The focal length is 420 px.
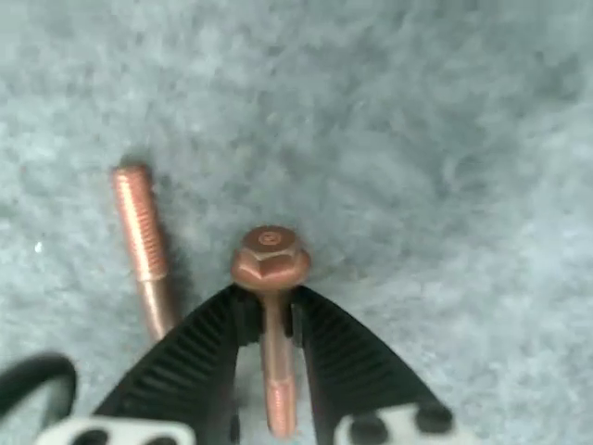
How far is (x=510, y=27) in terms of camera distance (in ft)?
0.326

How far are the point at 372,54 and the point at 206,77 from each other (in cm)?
4.1

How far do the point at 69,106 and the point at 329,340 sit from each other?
8.5cm

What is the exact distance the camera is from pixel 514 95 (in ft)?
0.347

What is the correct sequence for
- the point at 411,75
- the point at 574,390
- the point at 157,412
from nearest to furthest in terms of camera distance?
the point at 157,412, the point at 411,75, the point at 574,390

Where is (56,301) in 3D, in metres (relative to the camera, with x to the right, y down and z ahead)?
(-0.071, 0.024, 0.125)

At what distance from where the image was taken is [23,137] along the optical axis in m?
0.106

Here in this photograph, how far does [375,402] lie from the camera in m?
0.077

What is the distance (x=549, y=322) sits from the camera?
0.442ft

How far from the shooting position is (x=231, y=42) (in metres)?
0.099

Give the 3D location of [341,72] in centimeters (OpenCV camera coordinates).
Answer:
(1.1, -3.7, 10.2)

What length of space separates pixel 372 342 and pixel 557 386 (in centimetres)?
9.7

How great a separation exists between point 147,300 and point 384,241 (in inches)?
2.72

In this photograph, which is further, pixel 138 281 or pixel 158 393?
pixel 138 281

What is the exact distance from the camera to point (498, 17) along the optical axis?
0.323 ft

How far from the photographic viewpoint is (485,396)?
0.482 ft

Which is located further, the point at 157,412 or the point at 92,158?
the point at 92,158

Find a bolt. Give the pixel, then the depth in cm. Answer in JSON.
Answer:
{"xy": [270, 261], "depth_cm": 10.1}
